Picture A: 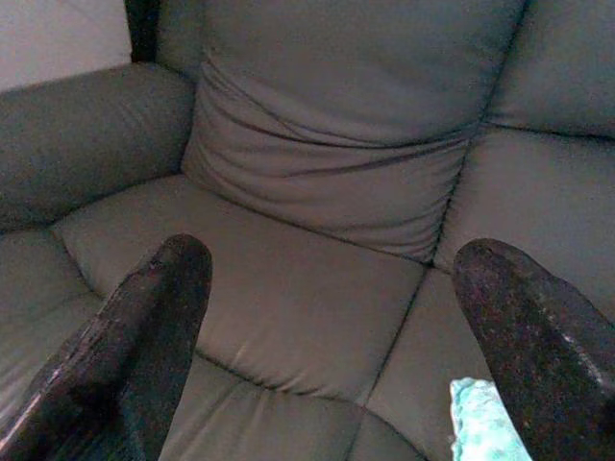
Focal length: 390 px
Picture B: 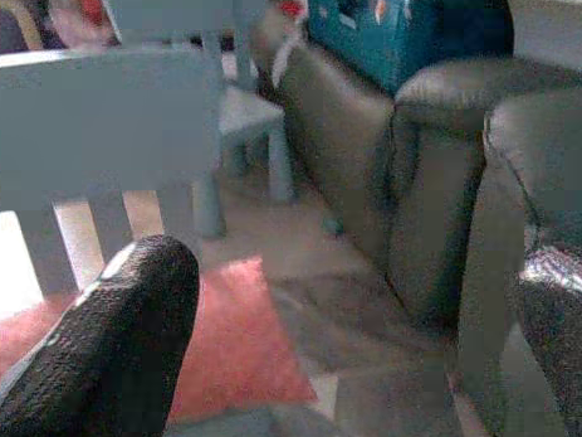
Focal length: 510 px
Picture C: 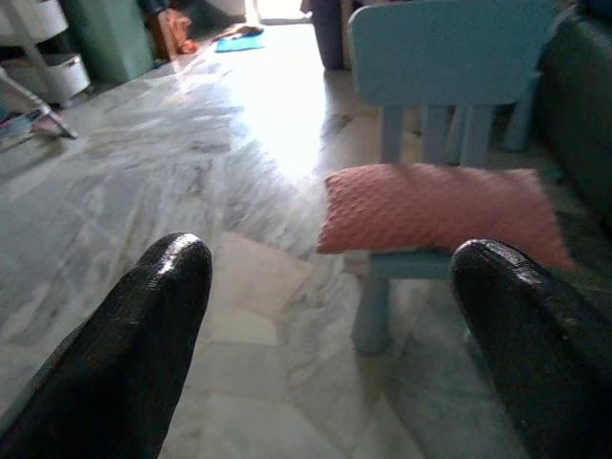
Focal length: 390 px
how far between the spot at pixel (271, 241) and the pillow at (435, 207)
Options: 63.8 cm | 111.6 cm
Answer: 63.8 cm
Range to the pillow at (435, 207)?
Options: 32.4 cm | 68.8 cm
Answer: 68.8 cm
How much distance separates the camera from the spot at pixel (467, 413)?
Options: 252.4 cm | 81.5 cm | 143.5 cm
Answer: 81.5 cm
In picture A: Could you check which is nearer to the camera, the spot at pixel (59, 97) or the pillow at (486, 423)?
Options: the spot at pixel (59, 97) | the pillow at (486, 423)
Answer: the pillow at (486, 423)
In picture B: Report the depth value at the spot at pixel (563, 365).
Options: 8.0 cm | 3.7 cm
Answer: 8.0 cm
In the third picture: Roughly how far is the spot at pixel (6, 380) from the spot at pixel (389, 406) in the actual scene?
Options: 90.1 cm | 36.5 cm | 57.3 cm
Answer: 90.1 cm
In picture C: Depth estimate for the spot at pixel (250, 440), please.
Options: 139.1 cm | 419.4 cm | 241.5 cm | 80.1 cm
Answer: 80.1 cm
